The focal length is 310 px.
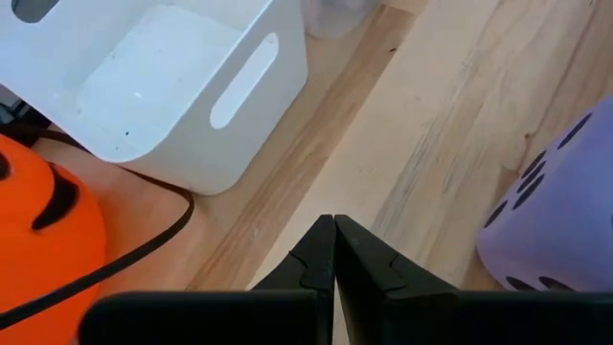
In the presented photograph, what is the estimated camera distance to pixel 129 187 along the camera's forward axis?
0.727 ft

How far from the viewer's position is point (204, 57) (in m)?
0.247

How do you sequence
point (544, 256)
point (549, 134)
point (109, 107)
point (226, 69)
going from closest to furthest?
point (544, 256) < point (226, 69) < point (549, 134) < point (109, 107)

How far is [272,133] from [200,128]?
7.3 cm

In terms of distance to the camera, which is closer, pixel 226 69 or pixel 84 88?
pixel 226 69

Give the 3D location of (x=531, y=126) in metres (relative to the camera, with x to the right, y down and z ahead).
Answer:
(0.130, -0.029, 0.179)

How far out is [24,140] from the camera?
252 mm

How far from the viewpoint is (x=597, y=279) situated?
0.283 ft

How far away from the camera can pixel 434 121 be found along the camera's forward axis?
19.2cm

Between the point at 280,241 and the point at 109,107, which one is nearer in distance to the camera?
the point at 280,241

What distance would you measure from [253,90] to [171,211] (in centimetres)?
10.2

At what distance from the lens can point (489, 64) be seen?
0.197m

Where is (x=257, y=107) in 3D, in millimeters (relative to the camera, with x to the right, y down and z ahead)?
(-30, -39, 178)

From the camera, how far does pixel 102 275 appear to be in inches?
5.46

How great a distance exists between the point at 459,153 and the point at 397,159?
0.035m

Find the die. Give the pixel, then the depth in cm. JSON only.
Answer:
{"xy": [550, 216], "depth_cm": 9.7}

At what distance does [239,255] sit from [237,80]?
10.2cm

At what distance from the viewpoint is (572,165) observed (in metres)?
0.096
